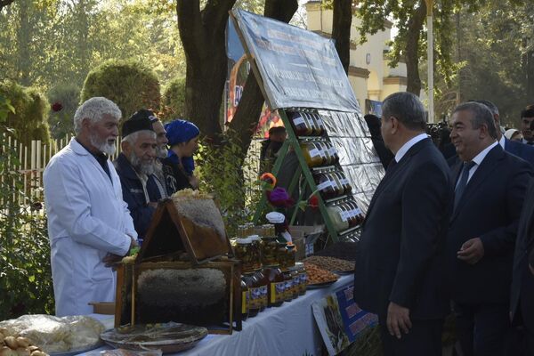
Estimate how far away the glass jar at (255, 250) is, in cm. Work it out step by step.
Opposite edges: (255, 234), (257, 269)
True span ~ 18.4 cm
Span in pixels = sqrt((257 - 255)**2 + (269 - 234)**2) = 35 px
Focal length ~ 870 px
Distance from the camera = focal length * true span / span in pixels = 870 * 18.4 / 35 = 457.4 cm
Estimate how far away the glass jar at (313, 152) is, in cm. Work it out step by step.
Opposite edges: (307, 142), (317, 166)
True span ~ 22.0 cm
Span in pixels = sqrt((317 - 307)**2 + (166 - 142)**2) = 26 px
Distance from the camera = focal length * true span / span in pixels = 870 * 22.0 / 26 = 736.2 cm
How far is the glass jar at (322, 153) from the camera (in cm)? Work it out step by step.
Opposite edges: (319, 142), (327, 165)
True span ~ 21.1 cm
Span in pixels = sqrt((327 - 319)**2 + (165 - 142)**2) = 24 px
Distance from the camera = focal length * true span / span in pixels = 870 * 21.1 / 24 = 764.9 cm
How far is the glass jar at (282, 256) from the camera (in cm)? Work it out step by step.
Opposite edges: (282, 241), (281, 268)
True span ~ 15.0 cm
Span in pixels = sqrt((282 - 281)**2 + (268 - 241)**2) = 27 px
Distance from the camera = focal length * true span / span in pixels = 870 * 15.0 / 27 = 483.3 cm
